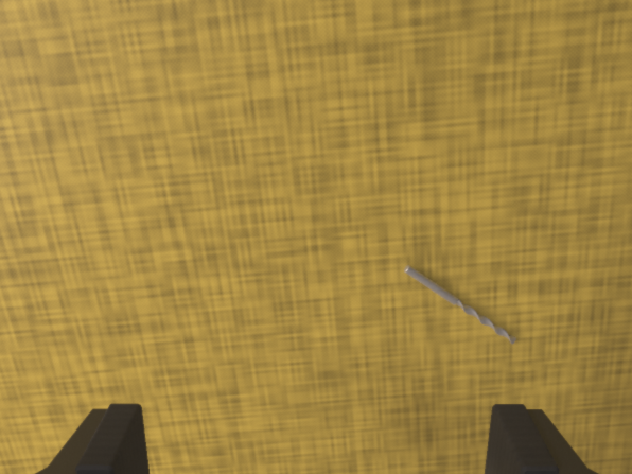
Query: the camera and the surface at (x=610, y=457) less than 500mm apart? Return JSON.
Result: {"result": true}
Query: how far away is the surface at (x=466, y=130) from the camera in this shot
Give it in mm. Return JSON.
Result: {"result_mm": 197}
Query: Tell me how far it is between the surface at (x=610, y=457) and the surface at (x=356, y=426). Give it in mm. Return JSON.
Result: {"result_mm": 107}
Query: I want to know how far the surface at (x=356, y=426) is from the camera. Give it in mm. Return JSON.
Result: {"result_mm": 240}
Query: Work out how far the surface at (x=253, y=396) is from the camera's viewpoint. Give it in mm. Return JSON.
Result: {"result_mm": 234}
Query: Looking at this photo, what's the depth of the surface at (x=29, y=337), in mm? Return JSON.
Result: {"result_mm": 224}
